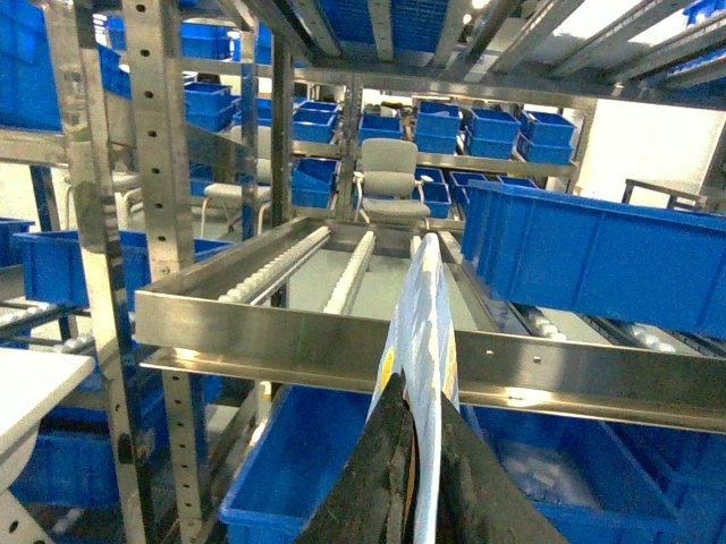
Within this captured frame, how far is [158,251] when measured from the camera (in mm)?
694

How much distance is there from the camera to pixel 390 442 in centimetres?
7.4

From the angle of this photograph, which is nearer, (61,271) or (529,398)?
(529,398)

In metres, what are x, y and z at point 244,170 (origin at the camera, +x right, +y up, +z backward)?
(-0.341, 0.294, -1.220)

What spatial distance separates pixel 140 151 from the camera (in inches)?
25.11

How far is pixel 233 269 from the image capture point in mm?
829

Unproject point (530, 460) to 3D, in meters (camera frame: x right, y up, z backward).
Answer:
(0.427, -0.489, -1.220)

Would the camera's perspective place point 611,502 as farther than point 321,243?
No

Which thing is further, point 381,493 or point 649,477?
point 649,477

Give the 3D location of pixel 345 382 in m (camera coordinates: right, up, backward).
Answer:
(-0.034, -0.132, -0.583)

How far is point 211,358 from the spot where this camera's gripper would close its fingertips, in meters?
0.55

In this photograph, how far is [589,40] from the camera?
1.00 metres

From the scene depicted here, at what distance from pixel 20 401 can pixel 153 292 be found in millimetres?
262

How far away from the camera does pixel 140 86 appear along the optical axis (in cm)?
60.5

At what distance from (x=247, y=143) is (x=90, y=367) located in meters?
0.75

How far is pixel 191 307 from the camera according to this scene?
1.878 ft

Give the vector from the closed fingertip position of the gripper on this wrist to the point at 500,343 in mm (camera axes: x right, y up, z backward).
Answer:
(150, -56, -459)

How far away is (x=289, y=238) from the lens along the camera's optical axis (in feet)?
4.04

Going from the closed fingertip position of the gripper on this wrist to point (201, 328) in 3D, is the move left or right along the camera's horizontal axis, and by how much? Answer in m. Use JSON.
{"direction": "left", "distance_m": 0.227}

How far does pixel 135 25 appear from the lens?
1.894 feet

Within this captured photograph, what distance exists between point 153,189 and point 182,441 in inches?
18.68

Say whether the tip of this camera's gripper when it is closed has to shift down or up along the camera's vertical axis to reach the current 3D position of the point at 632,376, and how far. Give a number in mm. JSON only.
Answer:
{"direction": "down", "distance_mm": 99}

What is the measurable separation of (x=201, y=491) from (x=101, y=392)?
0.28 metres

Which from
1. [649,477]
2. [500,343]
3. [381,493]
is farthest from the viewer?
[649,477]

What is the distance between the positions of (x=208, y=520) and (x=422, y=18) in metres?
1.14

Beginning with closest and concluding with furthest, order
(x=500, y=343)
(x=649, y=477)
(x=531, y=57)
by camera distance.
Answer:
(x=500, y=343) → (x=649, y=477) → (x=531, y=57)

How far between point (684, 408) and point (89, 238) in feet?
2.79
